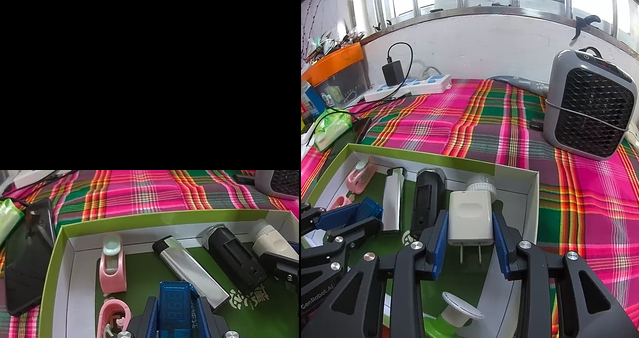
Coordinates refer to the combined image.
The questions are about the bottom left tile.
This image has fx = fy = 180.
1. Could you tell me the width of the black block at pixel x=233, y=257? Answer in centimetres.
~2.8 cm
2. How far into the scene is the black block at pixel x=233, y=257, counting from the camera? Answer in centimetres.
~14.0 cm
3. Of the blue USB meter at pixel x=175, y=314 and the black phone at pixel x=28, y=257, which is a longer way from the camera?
the black phone
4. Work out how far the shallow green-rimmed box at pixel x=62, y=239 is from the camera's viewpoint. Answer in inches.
~4.9 in
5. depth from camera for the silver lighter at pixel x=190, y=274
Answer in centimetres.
~13.6 cm
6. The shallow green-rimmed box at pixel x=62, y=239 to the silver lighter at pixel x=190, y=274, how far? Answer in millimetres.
~111 mm
